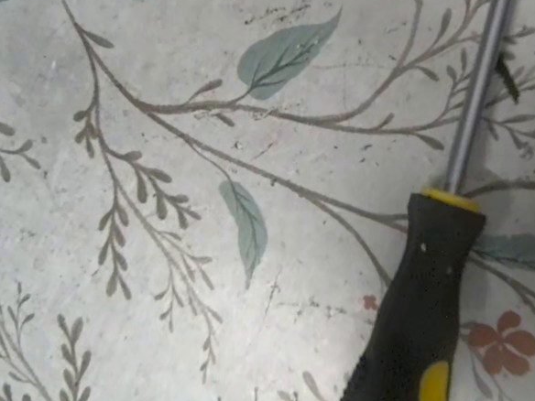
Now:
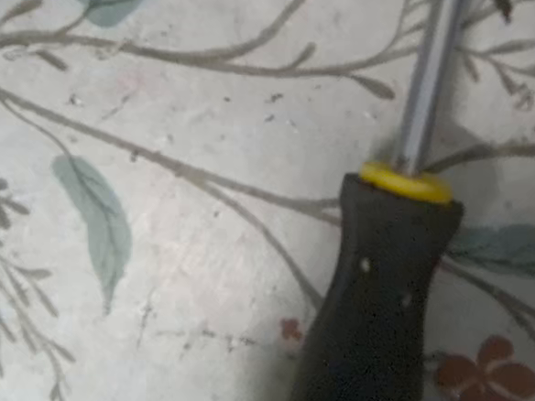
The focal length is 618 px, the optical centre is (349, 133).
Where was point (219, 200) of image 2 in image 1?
[326, 213]
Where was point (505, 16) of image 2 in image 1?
[514, 99]
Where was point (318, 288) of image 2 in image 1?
[389, 274]
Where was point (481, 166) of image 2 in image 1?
[499, 194]
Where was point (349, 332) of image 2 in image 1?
[411, 290]
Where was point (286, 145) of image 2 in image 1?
[372, 177]
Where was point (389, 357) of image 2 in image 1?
[436, 308]
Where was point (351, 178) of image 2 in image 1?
[415, 196]
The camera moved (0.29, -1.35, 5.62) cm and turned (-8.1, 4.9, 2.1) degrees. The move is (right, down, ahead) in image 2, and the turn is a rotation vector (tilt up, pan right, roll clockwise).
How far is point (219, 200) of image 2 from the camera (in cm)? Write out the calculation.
In image 1: (326, 213)
Lens distortion: small
Corrected for the turn = (326, 213) rotated by (8.1, -4.9, -2.1) degrees = (274, 127)
Parallax in y = 127 − 200 = -73 px
Pixels from centre = 127 − 133 = -6 px
Depth = (focal length × move down − pixels from centre × move ahead) / parallax = (618 × (-1.35) − (-6) × 5.62) / (-73) = (-834.3 − (-33.72)) / (-73) = -800.58 / (-73) = 11.0 cm
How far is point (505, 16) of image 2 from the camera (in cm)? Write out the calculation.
In image 1: (514, 99)
Lens distortion: small, but non-square pixels can throw off triangulation
Depth ≈ 9.5 cm
